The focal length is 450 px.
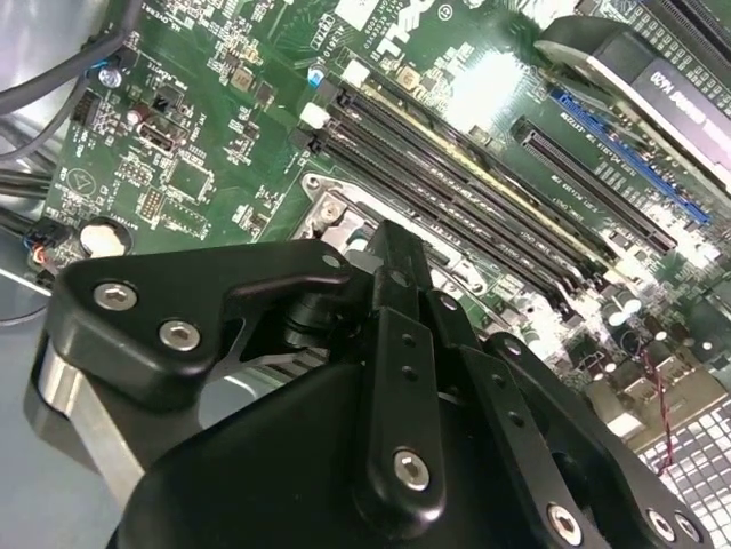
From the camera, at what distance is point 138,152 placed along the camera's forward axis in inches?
7.62

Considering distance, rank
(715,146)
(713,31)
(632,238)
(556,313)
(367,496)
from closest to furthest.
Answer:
(367,496), (715,146), (713,31), (632,238), (556,313)

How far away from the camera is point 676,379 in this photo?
0.234 meters

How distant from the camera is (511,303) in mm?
230

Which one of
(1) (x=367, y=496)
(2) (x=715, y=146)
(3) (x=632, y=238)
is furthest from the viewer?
(3) (x=632, y=238)

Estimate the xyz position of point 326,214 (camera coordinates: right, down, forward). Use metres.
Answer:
(-0.017, -0.025, 0.200)

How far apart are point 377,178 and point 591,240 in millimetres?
103

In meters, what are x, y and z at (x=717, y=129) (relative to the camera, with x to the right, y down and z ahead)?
(0.090, -0.036, 0.114)

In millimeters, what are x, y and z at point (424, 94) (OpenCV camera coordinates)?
(24, -70, 178)

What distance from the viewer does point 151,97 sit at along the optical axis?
18.1cm

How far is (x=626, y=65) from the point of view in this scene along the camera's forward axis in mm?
108

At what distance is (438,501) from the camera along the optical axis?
0.061 m

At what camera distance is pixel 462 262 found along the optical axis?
21.6cm

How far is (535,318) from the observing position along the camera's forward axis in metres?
0.236

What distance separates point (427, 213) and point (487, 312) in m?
0.066

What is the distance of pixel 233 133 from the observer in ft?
0.617

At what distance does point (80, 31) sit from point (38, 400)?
0.170m

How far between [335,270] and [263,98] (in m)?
0.103

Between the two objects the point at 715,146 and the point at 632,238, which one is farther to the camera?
the point at 632,238

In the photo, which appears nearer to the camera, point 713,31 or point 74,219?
point 713,31

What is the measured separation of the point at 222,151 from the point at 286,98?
36 mm

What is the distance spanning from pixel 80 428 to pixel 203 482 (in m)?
0.030
